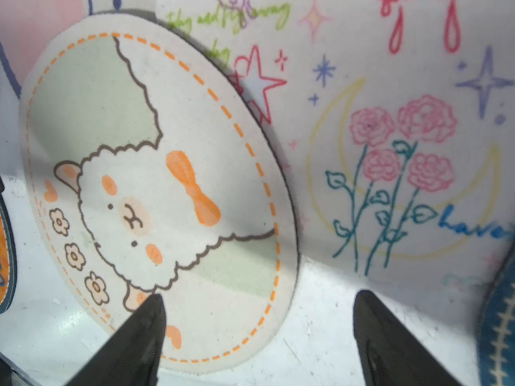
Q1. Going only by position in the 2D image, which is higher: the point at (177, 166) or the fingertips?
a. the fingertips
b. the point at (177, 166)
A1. b.

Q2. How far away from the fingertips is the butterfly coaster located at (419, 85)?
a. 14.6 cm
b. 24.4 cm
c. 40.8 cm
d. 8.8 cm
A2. d.

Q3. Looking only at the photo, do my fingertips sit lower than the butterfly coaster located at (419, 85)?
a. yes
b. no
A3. a.

